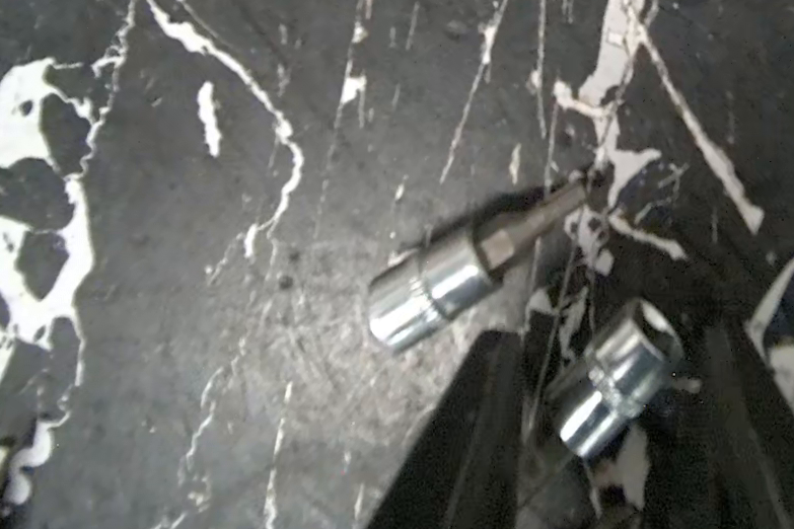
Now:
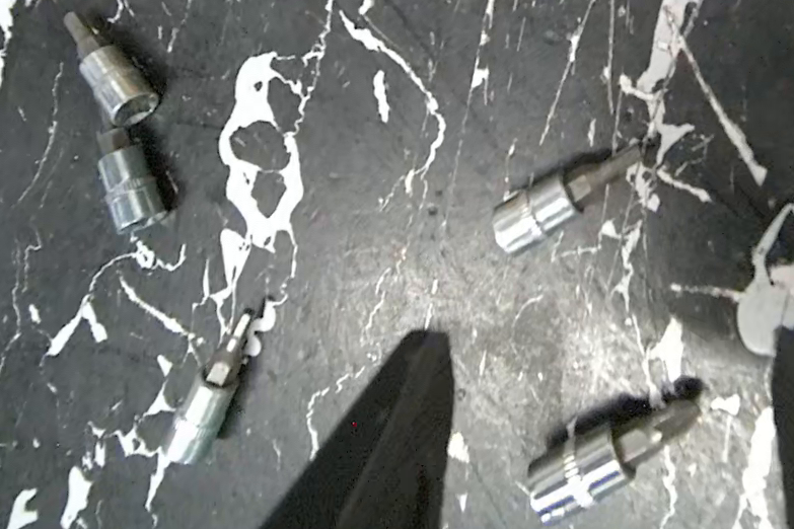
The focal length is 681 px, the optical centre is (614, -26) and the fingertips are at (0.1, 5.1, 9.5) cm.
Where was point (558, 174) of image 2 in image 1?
[466, 227]
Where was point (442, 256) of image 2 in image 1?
[299, 348]
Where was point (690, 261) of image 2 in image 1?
[657, 344]
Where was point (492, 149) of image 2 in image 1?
[371, 191]
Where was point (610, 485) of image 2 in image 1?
out of view
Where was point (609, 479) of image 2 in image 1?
out of view
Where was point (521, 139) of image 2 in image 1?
[414, 176]
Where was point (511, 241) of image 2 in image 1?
[395, 330]
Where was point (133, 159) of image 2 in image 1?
out of view
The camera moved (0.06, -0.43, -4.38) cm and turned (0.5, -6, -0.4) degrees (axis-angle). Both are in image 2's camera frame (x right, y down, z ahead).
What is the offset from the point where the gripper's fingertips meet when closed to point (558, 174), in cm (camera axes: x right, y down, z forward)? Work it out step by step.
In image 1: (466, 227)
Lens distortion: small
Without the rotation = (466, 227) rotated by (-0.5, 6, 0.4) degrees = (537, 229)
Disparity in y = 229 - 174 = 55 px
Pixels from centre = 229 - (-26) = 255 px
Depth = (focal length * move down - pixels from centre * move ahead) / disparity = (681 * (-0.43) - 255 * (-4.38)) / 55 = (-292.83 - (-1116.9)) / 55 = 824.07 / 55 = 15.0 cm
Right of the camera ≈ -1.2 cm
Down from the camera ≈ 4.1 cm
From the fingertips = (right, down, depth) - fingertips = (-1.2, 4.1, 15.0) - (0.1, 5.1, 9.5) = (-1.3, -1.0, 5.5) cm
Between the fingers? no
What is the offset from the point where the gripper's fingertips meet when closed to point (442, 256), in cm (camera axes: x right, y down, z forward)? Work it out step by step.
In image 1: (299, 348)
Lens distortion: small
Without the rotation = (299, 348) rotated by (-0.5, 6, 0.4) degrees = (378, 338)
Disparity in y = 338 - 256 = 82 px
Pixels from centre = 338 - (-26) = 364 px
Depth = (focal length * move down - pixels from centre * move ahead) / disparity = (681 * (-0.43) - 364 * (-4.38)) / 82 = (-292.83 - (-1594.32)) / 82 = 1301.49 / 82 = 15.9 cm
Right of the camera ≈ -4.0 cm
Down from the camera ≈ 6.2 cm
From the fingertips = (right, down, depth) - fingertips = (-4.0, 6.2, 15.9) - (0.1, 5.1, 9.5) = (-4.1, 1.1, 6.4) cm
Between the fingers? no
